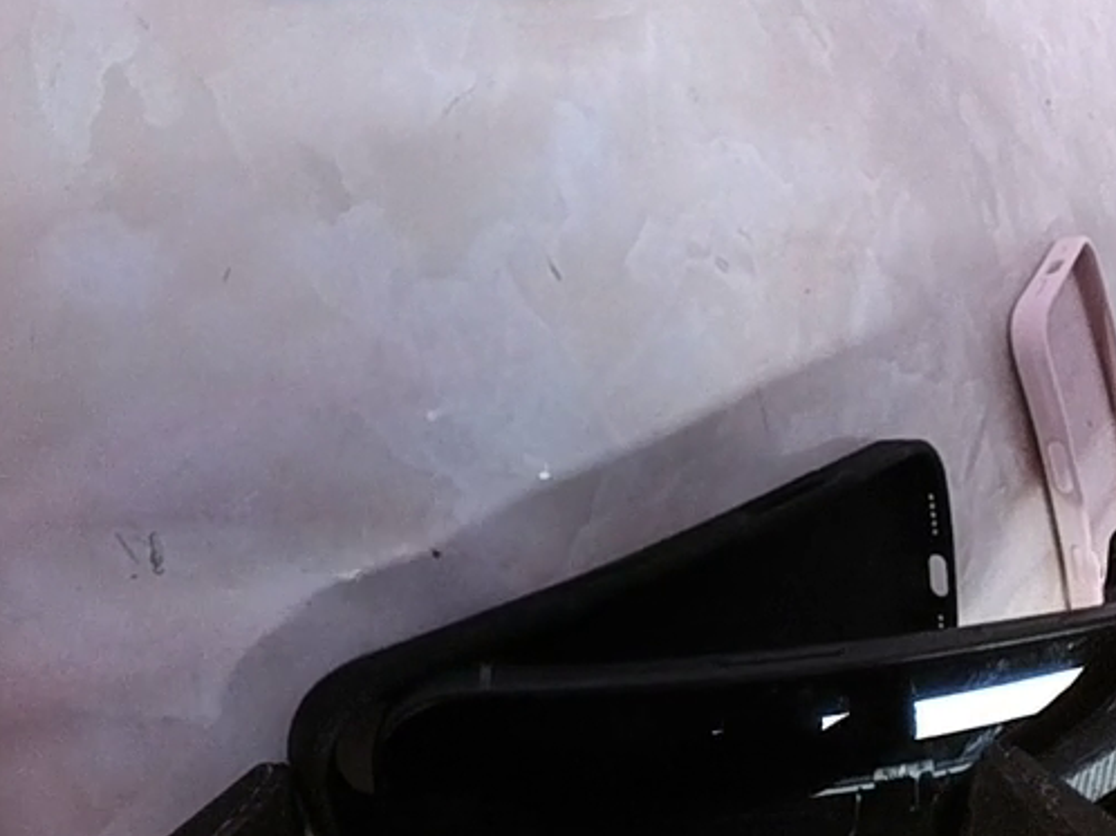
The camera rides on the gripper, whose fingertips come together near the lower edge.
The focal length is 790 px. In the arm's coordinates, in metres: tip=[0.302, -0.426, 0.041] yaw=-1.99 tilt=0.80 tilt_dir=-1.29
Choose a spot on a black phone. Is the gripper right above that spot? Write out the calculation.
Black phone: at (805, 702)
Where the gripper would land: (595, 787)
Error right in the image ≈ 0.025 m
Error up in the image ≈ 0.010 m
Image right, in the arm's axes = (cos(yaw), sin(yaw)) = (cos(-1.99), sin(-1.99)) = (-0.407, -0.913)
Image up, in the arm's axes = (-sin(yaw), cos(yaw)) = (0.913, -0.407)
Move = error right × image right + error up × image up = 0.025 × (-0.407, -0.913) + 0.010 × (0.913, -0.407) = (-0.001, -0.027) m
New position = tip + move = (0.302, -0.426) + (-0.001, -0.027) = (0.301, -0.453) m
Distance to move = √((-0.001)² + (-0.027)²) = 0.027 m
Lined up (within 0.02 m)? 0.027 ≥ 0.02, so no
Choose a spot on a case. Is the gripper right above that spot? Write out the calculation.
Case: at (872, 530)
Where the gripper would land: (595, 787)
Error right in the image ≈ 0.091 m
Error up in the image ≈ 0.026 m
Image right, in the arm's axes = (cos(yaw), sin(yaw)) = (cos(-1.99), sin(-1.99)) = (-0.407, -0.913)
Image up, in the arm's axes = (-sin(yaw), cos(yaw)) = (0.913, -0.407)
Move = error right × image right + error up × image up = 0.091 × (-0.407, -0.913) + 0.026 × (0.913, -0.407) = (-0.013, -0.094) m
New position = tip + move = (0.302, -0.426) + (-0.013, -0.094) = (0.289, -0.520) m
Distance to move = √((-0.013)² + (-0.094)²) = 0.095 m
Lined up (within 0.02 m)? 0.095 ≥ 0.02, so no
